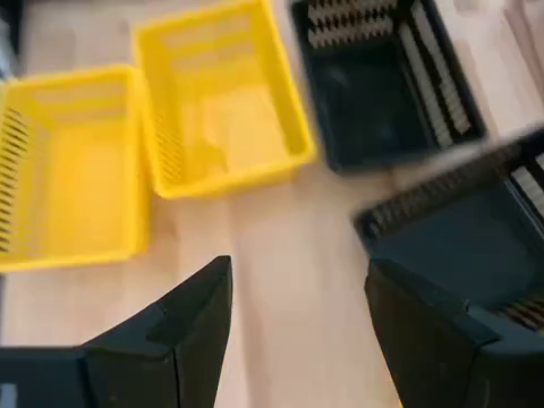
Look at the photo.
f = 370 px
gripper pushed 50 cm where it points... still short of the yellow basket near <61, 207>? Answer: No.
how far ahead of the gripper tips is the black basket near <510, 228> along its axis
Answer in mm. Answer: Approx. 166 mm.
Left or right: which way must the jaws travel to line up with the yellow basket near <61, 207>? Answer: For the yellow basket near <61, 207>, it's left.
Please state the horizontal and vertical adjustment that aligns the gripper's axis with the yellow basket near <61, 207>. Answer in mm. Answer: You'd move 194 mm left and 58 mm down.
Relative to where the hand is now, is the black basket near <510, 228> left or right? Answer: It's right for the black basket near <510, 228>.
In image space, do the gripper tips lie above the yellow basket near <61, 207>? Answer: No.
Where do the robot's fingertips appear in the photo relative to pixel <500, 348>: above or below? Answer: The robot's fingertips appear above pixel <500, 348> in the photo.
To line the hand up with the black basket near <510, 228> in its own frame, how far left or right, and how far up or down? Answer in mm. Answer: Move the gripper 177 mm right and 60 mm down.
